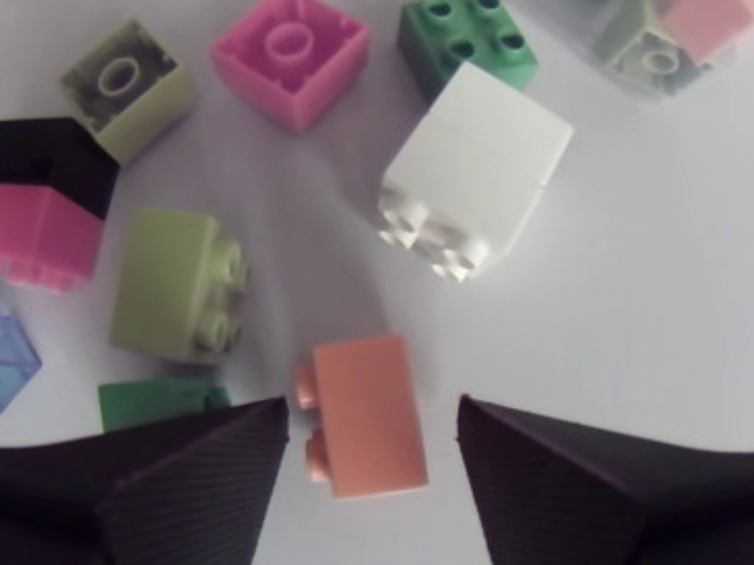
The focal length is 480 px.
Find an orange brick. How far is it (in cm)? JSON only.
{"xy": [367, 445], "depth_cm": 9.1}
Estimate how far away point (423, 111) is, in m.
0.136
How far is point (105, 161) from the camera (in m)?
0.117
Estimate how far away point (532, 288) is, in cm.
12.8
